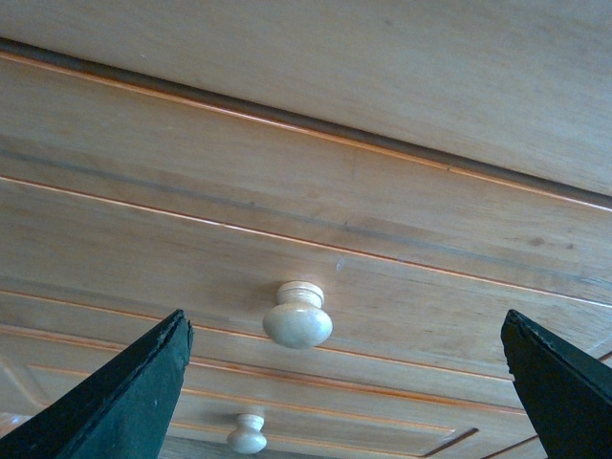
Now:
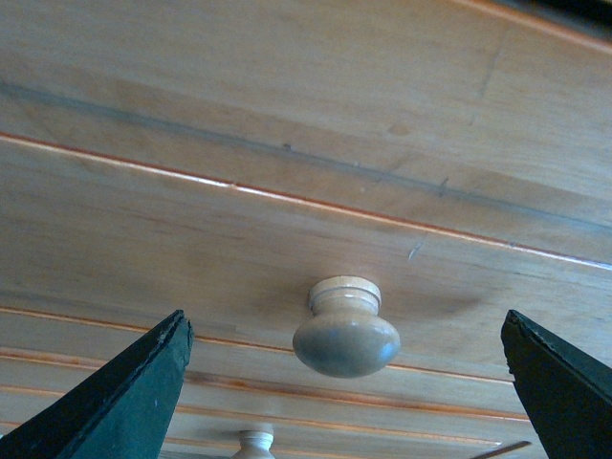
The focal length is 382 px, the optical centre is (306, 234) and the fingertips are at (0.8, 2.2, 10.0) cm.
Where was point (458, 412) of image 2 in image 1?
[409, 397]
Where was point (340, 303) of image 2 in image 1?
[294, 298]
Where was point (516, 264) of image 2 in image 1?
[408, 274]
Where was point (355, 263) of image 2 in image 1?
[303, 272]
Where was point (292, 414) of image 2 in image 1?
[277, 397]
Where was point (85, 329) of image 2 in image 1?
[123, 319]
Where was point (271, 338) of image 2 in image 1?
[253, 327]
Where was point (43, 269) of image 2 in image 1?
[103, 275]
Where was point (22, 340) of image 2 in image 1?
[77, 328]
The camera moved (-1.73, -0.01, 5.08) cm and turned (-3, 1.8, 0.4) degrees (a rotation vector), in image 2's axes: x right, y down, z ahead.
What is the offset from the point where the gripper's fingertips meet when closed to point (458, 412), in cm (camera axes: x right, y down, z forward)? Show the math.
Match in image 1: (409, 397)
Lens distortion: small
Corrected for the turn = (409, 397) rotated by (3, -1.8, -0.4) degrees = (395, 372)
Shift in x = 395 - 458 = -63 px
Pixels from centre = 395 - 306 = 89 px
Depth = (focal length × move right - pixels from centre × move ahead) / shift = (382 × (-1.73) - 89 × 5.08) / (-63) = (-660.86 - 452.12) / (-63) = -1112.98 / (-63) = 17.7 cm
Right of the camera = (x - centre x) × depth / focal length = (458 - 306) × 17.7 / 382 = 7.0 cm
Down from the camera = (y - centre y) × depth / focal length = (412 - 234) × 17.7 / 382 = 8.2 cm
Offset = (right, down, depth) - fingertips = (7.0, 8.2, 17.7) - (0.8, 2.2, 10.0) = (6.2, 6.0, 7.7) cm
Between the fingers? no
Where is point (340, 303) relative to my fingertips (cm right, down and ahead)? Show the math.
Match in image 1: (294, 298)
Lens distortion: small
Corrected for the turn = (294, 298) rotated by (3, -1.8, -0.4) degrees = (282, 278)
Shift in x = 282 - 340 = -58 px
Pixels from centre = 282 - 306 = -24 px
Depth = (focal length × move right - pixels from centre × move ahead) / shift = (382 × (-1.73) - (-24) × 5.08) / (-58) = (-660.86 - (-121.92)) / (-58) = -538.94 / (-58) = 9.3 cm
Right of the camera = (x - centre x) × depth / focal length = (340 - 306) × 9.3 / 382 = 0.8 cm
Down from the camera = (y - centre y) × depth / focal length = (303 - 234) × 9.3 / 382 = 1.7 cm
Offset = (right, down, depth) - fingertips = (0.8, 1.7, 9.3) - (0.8, 2.2, 10.0) = (0.0, -0.5, -0.7) cm
Between the fingers? yes
